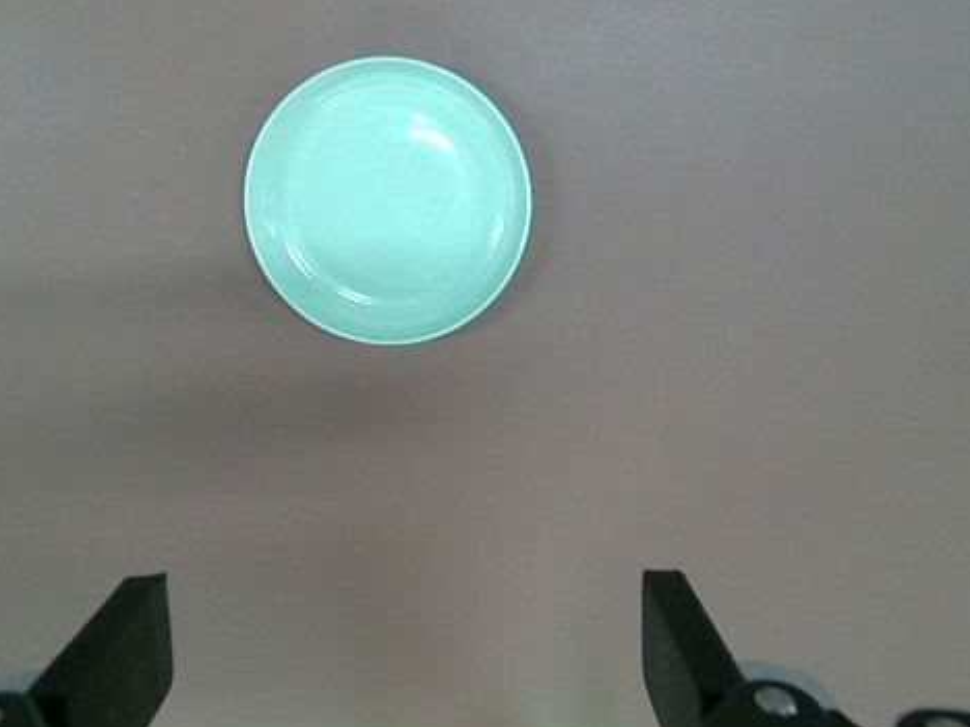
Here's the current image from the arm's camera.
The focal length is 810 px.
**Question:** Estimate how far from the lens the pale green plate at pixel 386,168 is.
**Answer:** 22.4 inches, roughly.

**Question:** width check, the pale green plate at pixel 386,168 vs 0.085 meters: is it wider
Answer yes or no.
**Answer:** yes

